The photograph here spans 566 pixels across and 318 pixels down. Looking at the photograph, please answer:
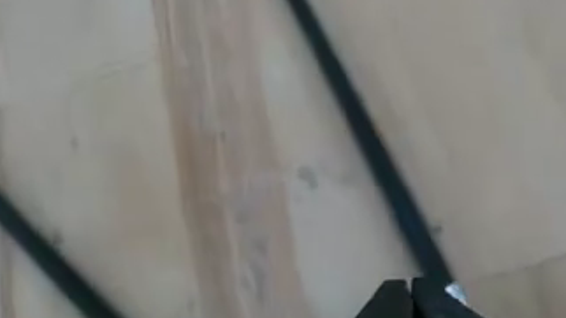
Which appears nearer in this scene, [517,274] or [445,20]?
[517,274]

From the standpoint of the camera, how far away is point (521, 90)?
13.4 cm

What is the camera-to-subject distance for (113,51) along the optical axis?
0.536 feet

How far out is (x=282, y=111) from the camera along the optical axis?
145mm

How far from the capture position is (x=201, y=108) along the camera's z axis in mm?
151

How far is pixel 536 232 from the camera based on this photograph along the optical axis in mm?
120

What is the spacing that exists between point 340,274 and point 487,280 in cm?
3.3

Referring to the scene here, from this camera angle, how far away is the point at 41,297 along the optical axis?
139mm

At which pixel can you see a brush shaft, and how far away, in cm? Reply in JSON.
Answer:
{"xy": [355, 113], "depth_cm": 14.0}

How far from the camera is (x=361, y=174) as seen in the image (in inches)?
5.28

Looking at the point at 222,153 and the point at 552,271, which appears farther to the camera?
the point at 222,153

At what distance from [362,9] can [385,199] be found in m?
0.054

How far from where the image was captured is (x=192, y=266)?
134mm

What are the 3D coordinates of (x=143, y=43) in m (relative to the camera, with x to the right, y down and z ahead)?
(-0.037, -0.031, 0.163)

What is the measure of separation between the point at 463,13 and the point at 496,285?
71 millimetres

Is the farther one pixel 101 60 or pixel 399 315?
pixel 101 60

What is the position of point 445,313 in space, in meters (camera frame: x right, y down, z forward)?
(0.025, 0.024, 0.085)

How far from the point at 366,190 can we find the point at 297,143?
21mm
